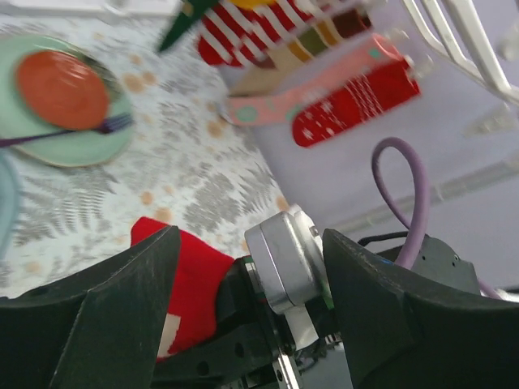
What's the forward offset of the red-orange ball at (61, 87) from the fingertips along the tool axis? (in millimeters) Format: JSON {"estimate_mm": 313}
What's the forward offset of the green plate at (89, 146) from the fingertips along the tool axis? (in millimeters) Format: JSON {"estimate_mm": 261}
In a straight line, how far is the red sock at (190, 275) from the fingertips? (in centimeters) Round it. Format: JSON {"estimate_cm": 6}
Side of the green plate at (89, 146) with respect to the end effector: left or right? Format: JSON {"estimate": "left"}
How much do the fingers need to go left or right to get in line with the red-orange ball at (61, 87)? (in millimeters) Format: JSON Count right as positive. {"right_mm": -267}
